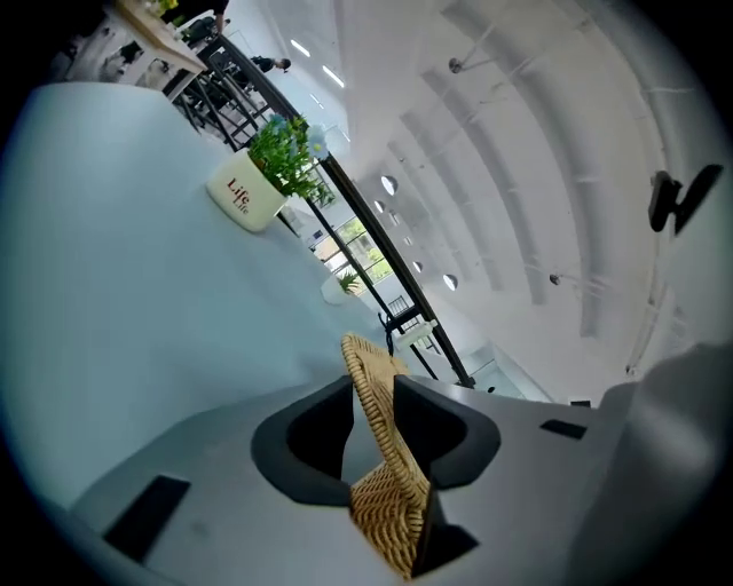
camera range to the spot at pixel (310,378) (feet):
0.6
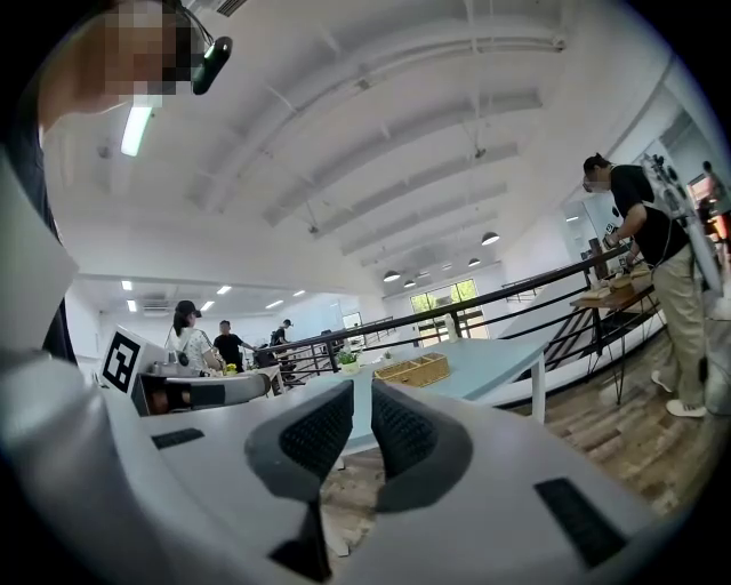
camera range to the spot at pixel (367,203) (feet):
12.5
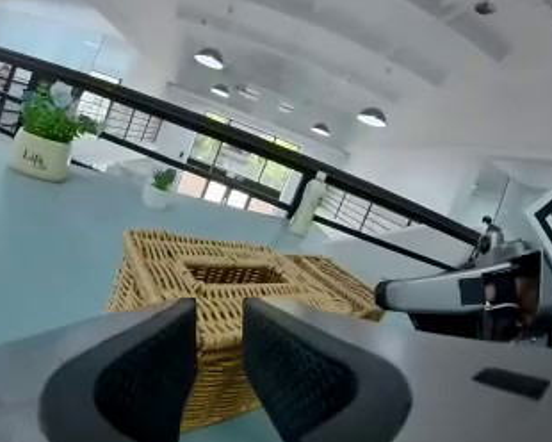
camera range to the spot at pixel (296,369) (feet):
0.3
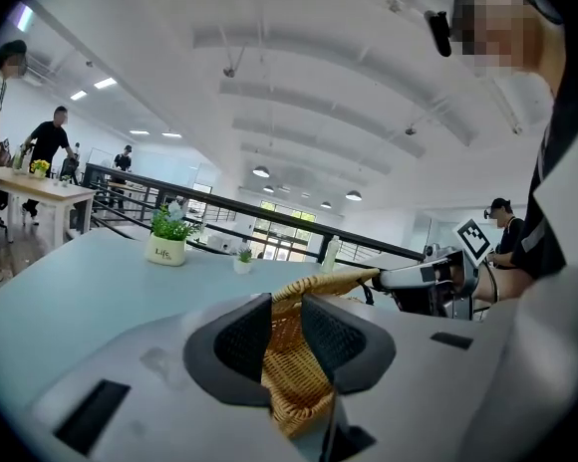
camera range to the spot at pixel (421,192) (feet):
10.4
